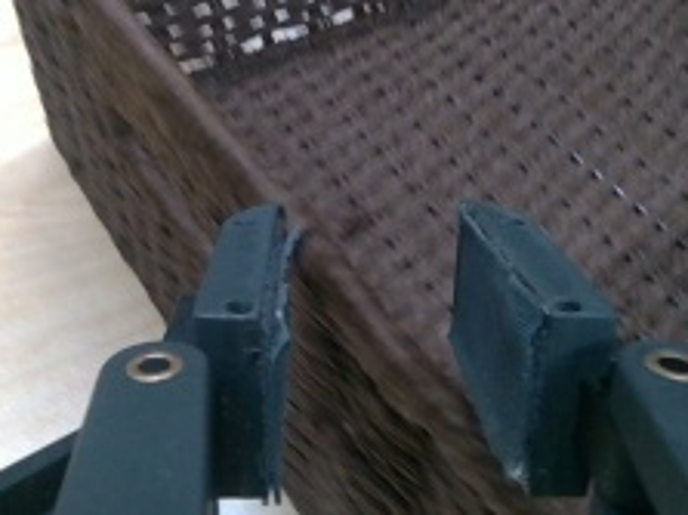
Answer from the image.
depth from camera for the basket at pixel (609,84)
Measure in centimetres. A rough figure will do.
32 centimetres
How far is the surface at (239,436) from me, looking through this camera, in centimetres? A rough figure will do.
8 centimetres
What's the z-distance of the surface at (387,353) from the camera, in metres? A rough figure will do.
0.10 metres
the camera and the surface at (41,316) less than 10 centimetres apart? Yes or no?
No
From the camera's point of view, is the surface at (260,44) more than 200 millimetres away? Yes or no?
Yes
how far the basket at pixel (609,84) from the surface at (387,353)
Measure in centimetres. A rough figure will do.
27 centimetres
